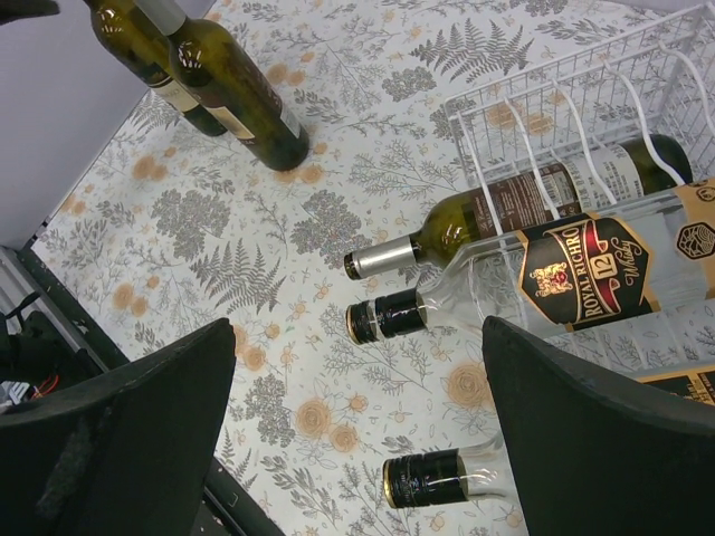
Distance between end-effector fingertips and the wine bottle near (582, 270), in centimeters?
15.4

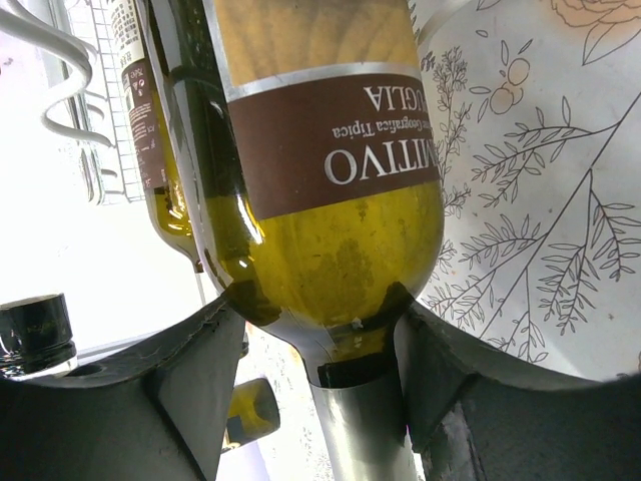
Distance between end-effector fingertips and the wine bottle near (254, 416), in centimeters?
40.3

